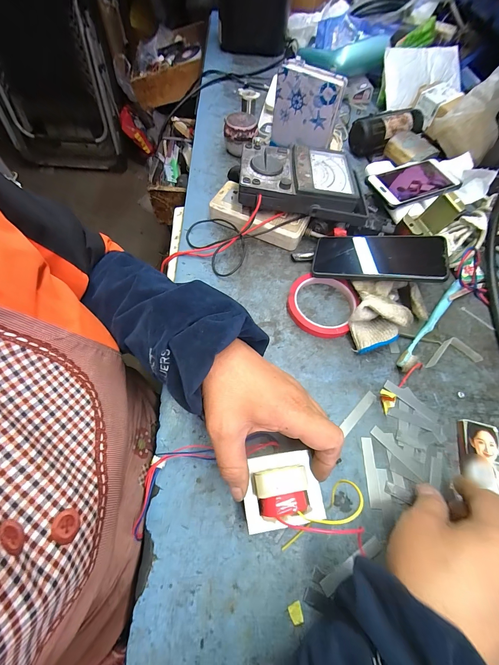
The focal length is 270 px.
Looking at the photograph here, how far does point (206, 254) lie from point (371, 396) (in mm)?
296

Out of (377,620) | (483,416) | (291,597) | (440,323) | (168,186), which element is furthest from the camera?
(168,186)

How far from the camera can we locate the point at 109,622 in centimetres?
26.1

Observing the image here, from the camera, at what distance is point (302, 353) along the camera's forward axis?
0.344m

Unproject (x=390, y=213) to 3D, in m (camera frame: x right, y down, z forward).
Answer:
(0.228, -0.193, 0.441)

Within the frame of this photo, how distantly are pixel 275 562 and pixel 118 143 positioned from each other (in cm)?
221.3

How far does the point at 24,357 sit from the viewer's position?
0.578ft

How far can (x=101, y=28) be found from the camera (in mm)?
1378

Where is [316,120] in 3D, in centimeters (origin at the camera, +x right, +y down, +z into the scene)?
(10.2, -32.2, 41.5)

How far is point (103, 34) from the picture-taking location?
4.538 ft

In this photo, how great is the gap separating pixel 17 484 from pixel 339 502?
0.264 meters

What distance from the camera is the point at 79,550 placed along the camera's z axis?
16.0 centimetres

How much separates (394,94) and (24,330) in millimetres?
820

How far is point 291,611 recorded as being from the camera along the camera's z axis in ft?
0.758

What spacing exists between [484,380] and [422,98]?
1.895 feet

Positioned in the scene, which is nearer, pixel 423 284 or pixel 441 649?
pixel 441 649

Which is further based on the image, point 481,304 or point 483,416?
point 481,304

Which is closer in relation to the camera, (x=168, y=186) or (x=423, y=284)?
(x=423, y=284)

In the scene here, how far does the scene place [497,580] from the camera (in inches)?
6.64

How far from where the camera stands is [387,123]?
1.682ft

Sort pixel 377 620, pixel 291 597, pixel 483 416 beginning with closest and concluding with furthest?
pixel 377 620 → pixel 291 597 → pixel 483 416

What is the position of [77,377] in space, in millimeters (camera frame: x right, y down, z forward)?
(-130, 34, 207)

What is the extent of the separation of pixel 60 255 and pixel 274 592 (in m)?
0.367
